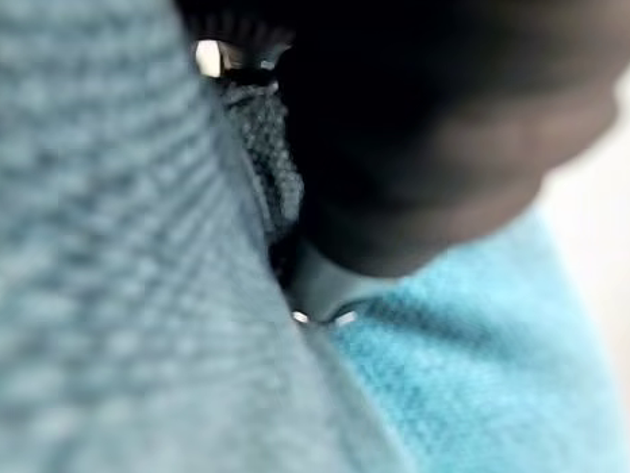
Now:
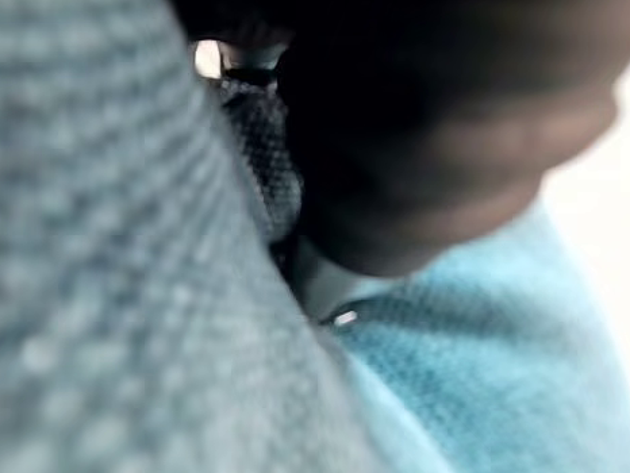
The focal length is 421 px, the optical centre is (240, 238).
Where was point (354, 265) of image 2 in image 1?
on the gripper
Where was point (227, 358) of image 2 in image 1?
moved
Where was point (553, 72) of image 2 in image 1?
on the gripper
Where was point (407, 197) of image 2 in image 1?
on the gripper
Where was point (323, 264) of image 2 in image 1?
on the gripper
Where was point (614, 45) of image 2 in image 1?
on the gripper
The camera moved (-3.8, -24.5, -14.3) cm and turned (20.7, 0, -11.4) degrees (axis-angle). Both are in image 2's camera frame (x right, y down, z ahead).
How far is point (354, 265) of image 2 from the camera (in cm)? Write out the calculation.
Same point in image 1: it moves with the camera, so can't triangulate
Depth by eye ≈ 7.3 cm
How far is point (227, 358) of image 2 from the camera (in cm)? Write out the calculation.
Same point in image 1: it moved, so can't triangulate
Depth by eye ≈ 5.0 cm
